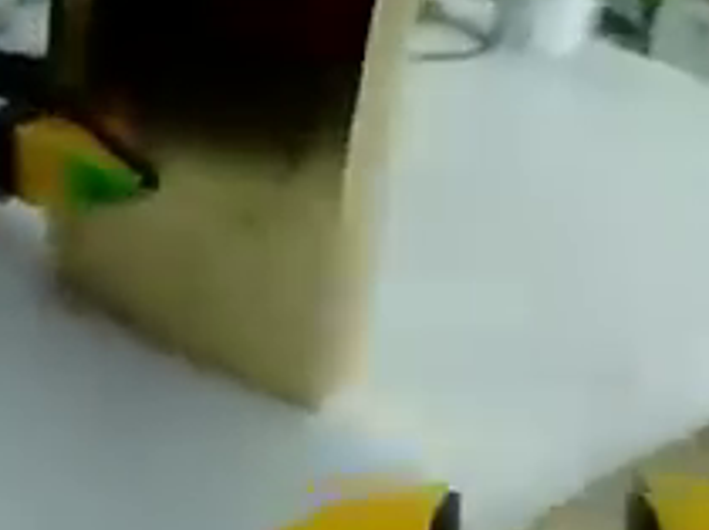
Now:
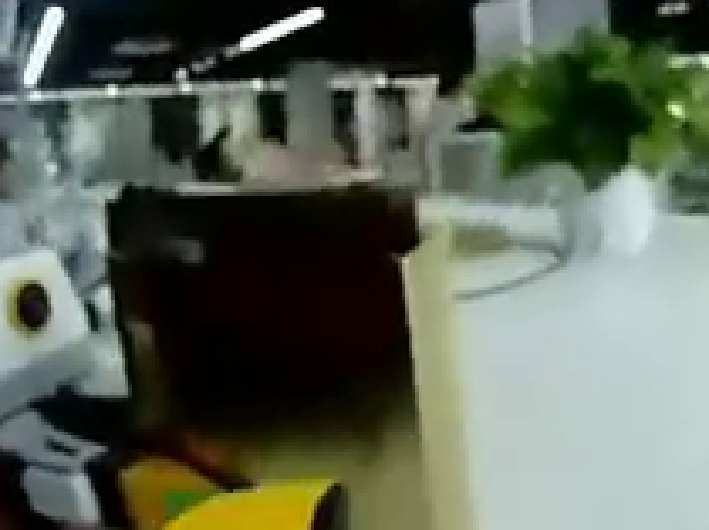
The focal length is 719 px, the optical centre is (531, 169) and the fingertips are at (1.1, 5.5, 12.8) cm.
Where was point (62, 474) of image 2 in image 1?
out of view
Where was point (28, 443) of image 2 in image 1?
out of view
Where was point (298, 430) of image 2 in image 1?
[217, 125]
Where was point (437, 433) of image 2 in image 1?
[362, 166]
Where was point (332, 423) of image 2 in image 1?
[256, 128]
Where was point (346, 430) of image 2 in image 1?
[268, 138]
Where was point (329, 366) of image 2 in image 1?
[271, 61]
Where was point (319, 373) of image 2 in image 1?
[258, 68]
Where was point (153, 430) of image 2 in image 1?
[63, 91]
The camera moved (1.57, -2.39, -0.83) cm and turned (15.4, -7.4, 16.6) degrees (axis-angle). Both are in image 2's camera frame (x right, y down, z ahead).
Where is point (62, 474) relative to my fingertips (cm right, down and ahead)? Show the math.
Match in image 1: out of view, so can't triangulate
Depth ≈ 21.0 cm
Right of the camera ≈ -17.7 cm
Down from the camera ≈ 11.5 cm
Offset = (right, down, depth) − fingertips = (-17.7, 11.5, 21.0) − (1.1, 5.5, 12.8) = (-18.8, 6.0, 8.2) cm
Between the fingers? no
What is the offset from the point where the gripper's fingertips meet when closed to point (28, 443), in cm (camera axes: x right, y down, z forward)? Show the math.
Match in image 1: out of view, so can't triangulate
Depth ≈ 22.1 cm
Right of the camera ≈ -20.3 cm
Down from the camera ≈ 11.1 cm
Offset = (right, down, depth) − fingertips = (-20.3, 11.1, 22.1) − (1.1, 5.5, 12.8) = (-21.4, 5.6, 9.3) cm
Between the fingers? no
